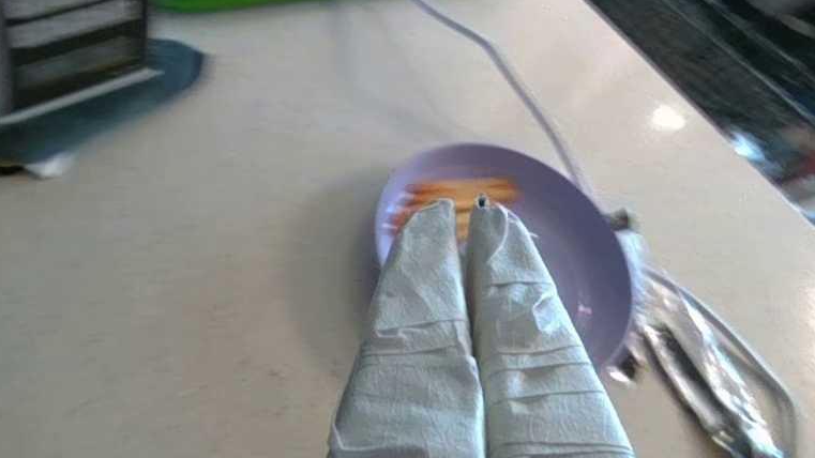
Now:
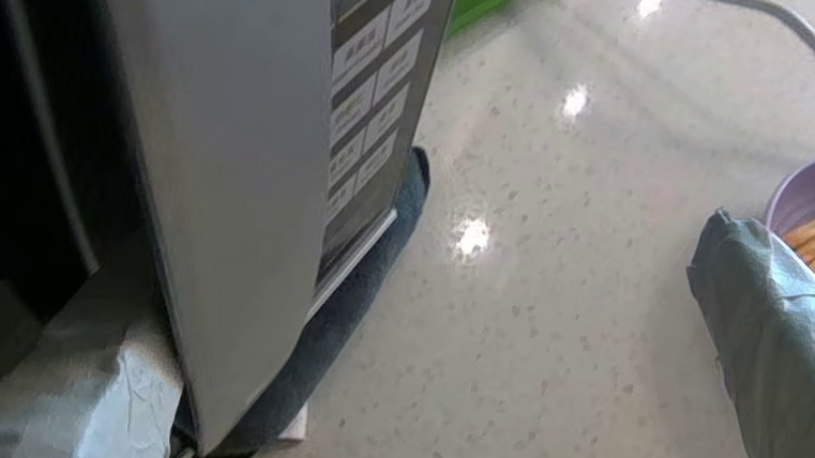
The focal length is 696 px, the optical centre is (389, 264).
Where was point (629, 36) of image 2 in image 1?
[409, 46]
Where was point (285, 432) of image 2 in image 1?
[34, 165]
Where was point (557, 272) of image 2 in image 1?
[266, 155]
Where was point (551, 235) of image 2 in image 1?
[274, 135]
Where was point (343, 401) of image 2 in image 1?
[85, 171]
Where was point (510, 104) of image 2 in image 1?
[294, 56]
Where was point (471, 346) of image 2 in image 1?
[183, 171]
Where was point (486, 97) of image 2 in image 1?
[279, 47]
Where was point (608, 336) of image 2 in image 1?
[278, 198]
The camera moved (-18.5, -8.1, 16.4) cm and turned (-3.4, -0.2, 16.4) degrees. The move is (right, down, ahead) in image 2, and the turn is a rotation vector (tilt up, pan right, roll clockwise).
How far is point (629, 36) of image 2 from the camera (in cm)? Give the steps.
In image 1: (409, 46)
Lens distortion: small
With the camera's turn undone = (409, 46) rotated by (3.4, 0.2, -16.4) degrees = (342, 3)
Disparity in x = 342 - 629 = -287 px
Pixels from centre = 342 - 389 = -47 px
Depth = (focal length * move right - pixels from centre * move ahead) / disparity = (696 * (-18.5) - (-47) * 16.4) / (-287) = (-12876 - (-770.8)) / (-287) = -12105.2 / (-287) = 42.2 cm
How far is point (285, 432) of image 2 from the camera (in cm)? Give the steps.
In image 1: (34, 165)
Lens distortion: small
With the camera's turn undone = (34, 165) rotated by (3.4, 0.2, -16.4) degrees = (16, 228)
Disparity in x = 16 - 285 = -269 px
Pixels from centre = 16 - 389 = -373 px
Depth = (focal length * move right - pixels from centre * move ahead) / disparity = (696 * (-18.5) - (-373) * 16.4) / (-269) = (-12876 - (-6117.2)) / (-269) = -6758.8 / (-269) = 25.1 cm
